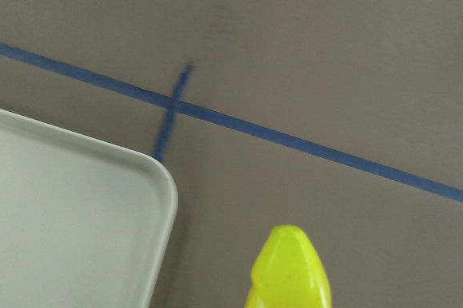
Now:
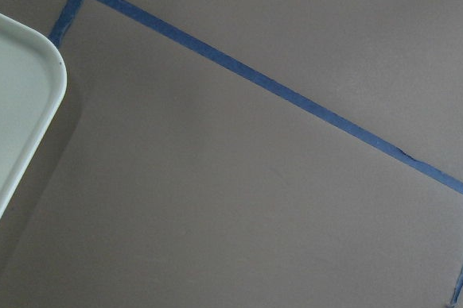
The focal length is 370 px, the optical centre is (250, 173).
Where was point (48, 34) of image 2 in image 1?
[150, 153]
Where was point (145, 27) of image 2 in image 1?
[232, 128]
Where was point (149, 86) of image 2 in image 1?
[245, 181]
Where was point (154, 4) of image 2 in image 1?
[237, 106]
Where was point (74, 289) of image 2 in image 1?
out of view
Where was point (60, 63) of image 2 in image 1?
[169, 179]
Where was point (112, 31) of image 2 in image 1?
[205, 138]
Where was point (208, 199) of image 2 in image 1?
hidden
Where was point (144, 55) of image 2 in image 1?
[236, 153]
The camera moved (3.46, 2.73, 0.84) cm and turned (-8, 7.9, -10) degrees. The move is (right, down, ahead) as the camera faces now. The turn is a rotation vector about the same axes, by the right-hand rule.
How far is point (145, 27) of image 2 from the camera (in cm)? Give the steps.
Match in image 1: (232, 128)
Lens distortion: small
With the camera's turn undone = (232, 128) rotated by (8, -7.9, 10) degrees = (192, 66)
Parallax in x = 192 - 145 = 47 px
Pixels from centre = 192 - 250 = -58 px
Depth = (focal length · move right - pixels from centre · move ahead) / parallax = (370 · 3.46 - (-58) · 0.84) / 47 = (1280.2 - (-48.72)) / 47 = 1328.92 / 47 = 28.3 cm
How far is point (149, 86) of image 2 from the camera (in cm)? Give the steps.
Match in image 1: (245, 181)
Lens distortion: small
With the camera's turn undone = (245, 181) rotated by (8, -7.9, 10) degrees = (197, 124)
Parallax in x = 197 - 149 = 48 px
Pixels from centre = 197 - 250 = -53 px
Depth = (focal length · move right - pixels from centre · move ahead) / parallax = (370 · 3.46 - (-53) · 0.84) / 48 = (1280.2 - (-44.52)) / 48 = 1324.72 / 48 = 27.6 cm
